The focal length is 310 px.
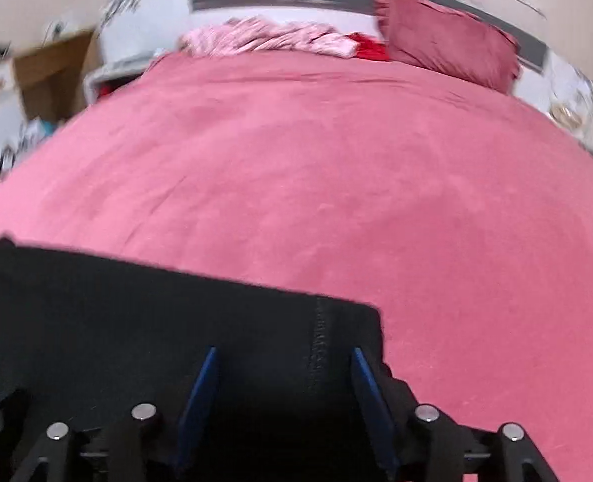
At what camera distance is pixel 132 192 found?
24.1 cm

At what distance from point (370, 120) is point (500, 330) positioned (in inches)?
12.70

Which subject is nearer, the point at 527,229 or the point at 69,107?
the point at 527,229

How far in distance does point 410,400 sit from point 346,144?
0.941 feet

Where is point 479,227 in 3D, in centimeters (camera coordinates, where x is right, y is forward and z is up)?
(15.7, 23.3, 1.6)

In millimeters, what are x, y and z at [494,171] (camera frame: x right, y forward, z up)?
(252, 330, 97)

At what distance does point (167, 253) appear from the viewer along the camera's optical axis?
0.618ft

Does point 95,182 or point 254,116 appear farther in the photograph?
point 254,116

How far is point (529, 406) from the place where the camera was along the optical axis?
11.9cm

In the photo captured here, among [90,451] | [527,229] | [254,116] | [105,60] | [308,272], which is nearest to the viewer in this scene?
[90,451]

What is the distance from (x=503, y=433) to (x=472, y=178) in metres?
0.307

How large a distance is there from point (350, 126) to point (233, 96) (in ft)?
0.670

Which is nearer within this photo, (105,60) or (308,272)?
(308,272)

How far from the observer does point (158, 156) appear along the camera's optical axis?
29.0 cm

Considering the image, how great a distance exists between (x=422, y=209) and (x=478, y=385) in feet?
0.495

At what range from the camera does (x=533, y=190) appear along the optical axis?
1.032ft

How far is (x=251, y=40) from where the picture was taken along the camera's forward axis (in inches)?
37.94

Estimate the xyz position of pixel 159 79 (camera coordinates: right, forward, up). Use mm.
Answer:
(-314, 605, 390)

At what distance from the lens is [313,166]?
10.99 inches

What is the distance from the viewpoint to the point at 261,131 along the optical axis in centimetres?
33.6

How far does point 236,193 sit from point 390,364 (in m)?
0.169

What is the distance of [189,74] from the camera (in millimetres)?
620

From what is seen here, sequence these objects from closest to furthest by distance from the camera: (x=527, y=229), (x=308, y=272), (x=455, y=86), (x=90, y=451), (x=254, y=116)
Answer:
(x=90, y=451), (x=308, y=272), (x=527, y=229), (x=254, y=116), (x=455, y=86)
